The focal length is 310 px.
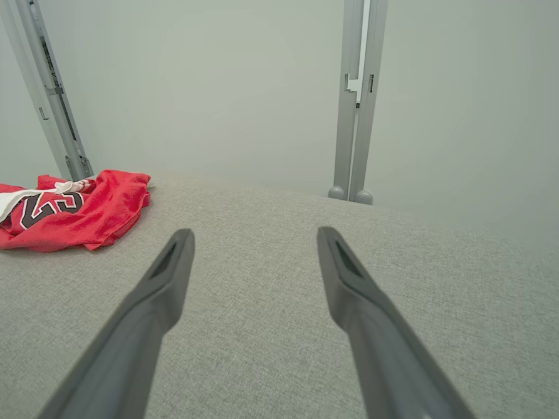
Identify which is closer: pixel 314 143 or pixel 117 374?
pixel 117 374

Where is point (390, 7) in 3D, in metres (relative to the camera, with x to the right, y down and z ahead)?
(0.207, -0.379, 0.603)

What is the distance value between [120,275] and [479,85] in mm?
679

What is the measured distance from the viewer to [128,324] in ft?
0.219

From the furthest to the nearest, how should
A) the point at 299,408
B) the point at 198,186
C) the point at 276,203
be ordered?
the point at 198,186 > the point at 276,203 > the point at 299,408

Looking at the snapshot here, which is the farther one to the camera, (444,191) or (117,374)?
(444,191)

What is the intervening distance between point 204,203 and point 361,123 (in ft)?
1.446

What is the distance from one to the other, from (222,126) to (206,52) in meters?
0.192

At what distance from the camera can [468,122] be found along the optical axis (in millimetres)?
642

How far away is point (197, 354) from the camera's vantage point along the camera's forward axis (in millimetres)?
229

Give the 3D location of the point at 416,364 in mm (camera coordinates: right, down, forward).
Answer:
(28, 32, 66)

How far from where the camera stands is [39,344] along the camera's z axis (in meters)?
0.241

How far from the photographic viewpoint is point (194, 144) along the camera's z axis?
937mm

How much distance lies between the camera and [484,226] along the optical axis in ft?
2.337

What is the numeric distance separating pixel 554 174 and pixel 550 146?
0.056 meters

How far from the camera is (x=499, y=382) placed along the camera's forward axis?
0.214m

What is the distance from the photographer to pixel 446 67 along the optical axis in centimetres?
61.4

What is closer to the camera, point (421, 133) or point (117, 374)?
point (117, 374)

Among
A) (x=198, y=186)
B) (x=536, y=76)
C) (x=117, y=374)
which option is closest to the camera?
(x=117, y=374)

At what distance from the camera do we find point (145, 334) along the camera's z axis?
6.7 centimetres

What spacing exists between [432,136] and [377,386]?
702 millimetres

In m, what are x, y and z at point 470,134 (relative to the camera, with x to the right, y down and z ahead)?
(0.371, -0.147, 0.649)

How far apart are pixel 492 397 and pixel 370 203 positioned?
0.610 meters
